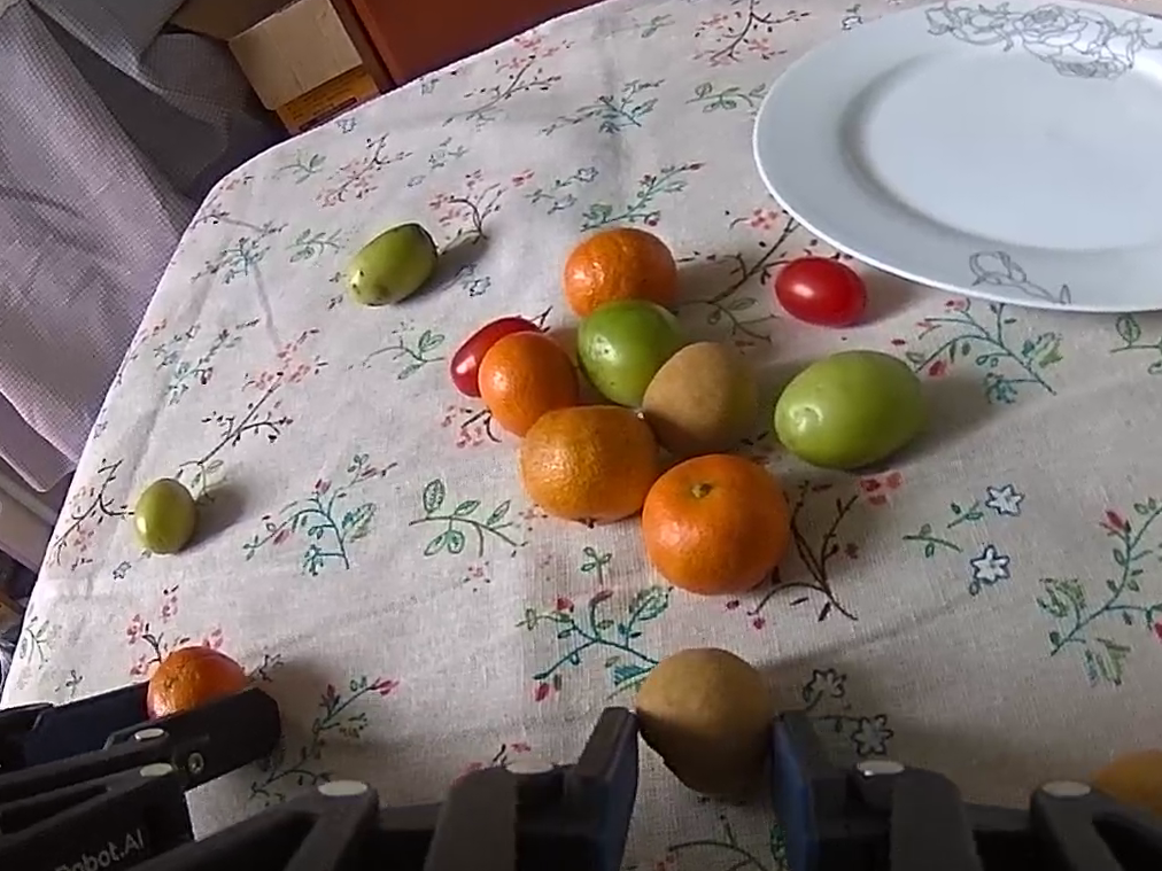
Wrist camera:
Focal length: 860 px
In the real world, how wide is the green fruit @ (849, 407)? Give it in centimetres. Something like 3.5 centimetres.
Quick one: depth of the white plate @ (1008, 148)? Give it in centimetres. It's 25.8 centimetres away.
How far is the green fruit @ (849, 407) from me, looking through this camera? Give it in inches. Roughly 7.5 inches from the viewpoint.
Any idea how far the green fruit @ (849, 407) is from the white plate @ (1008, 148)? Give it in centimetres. approx 14.1 centimetres
